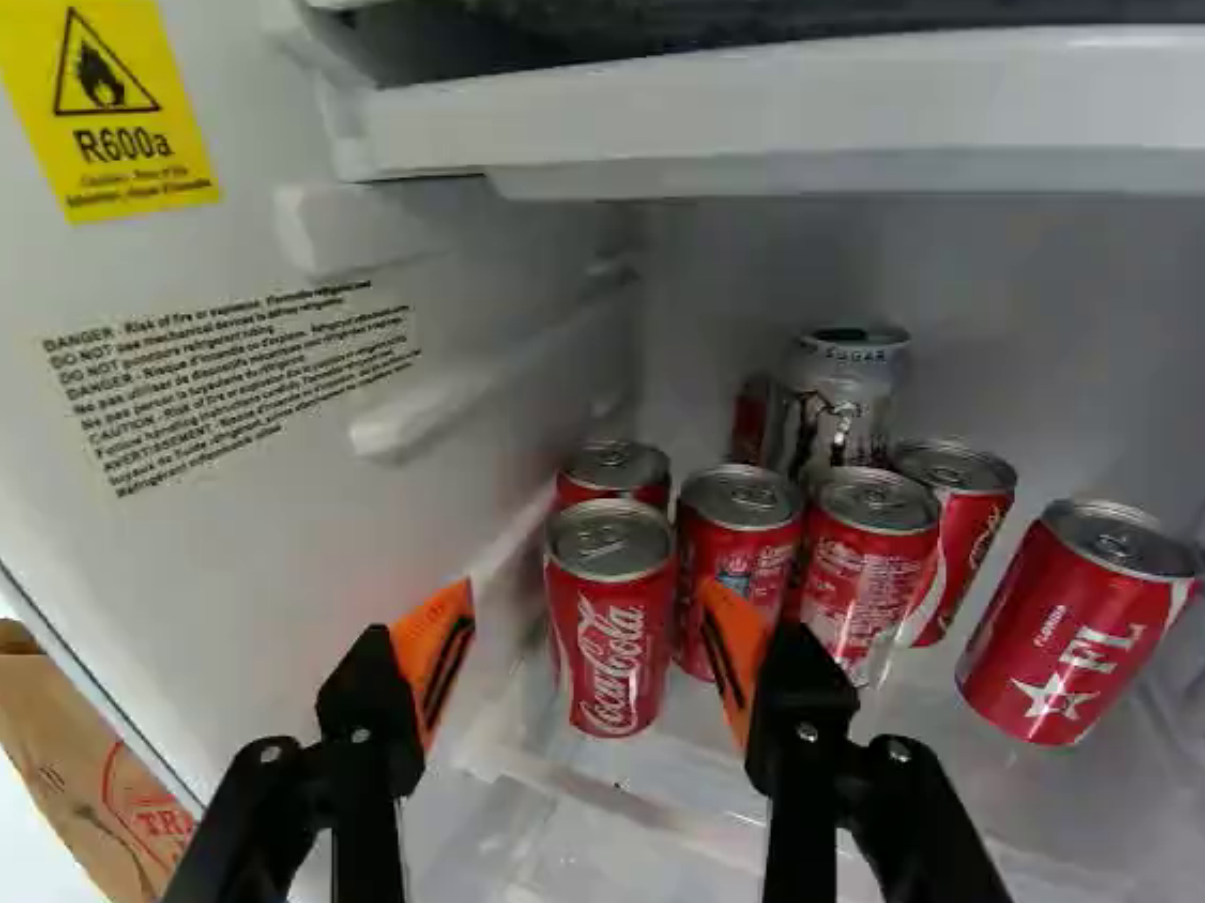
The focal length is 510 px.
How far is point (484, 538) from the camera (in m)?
0.227
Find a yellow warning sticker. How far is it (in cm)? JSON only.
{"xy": [97, 101], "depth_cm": 8.3}
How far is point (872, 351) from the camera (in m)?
0.243
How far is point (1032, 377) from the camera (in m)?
0.315
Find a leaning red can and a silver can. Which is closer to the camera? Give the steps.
Leaning red can: pixel (1069, 632), depth: about 20.2 cm
Silver can: pixel (846, 411), depth: about 25.4 cm
Compare the depths: 20.2 < 25.4
Closer: leaning red can
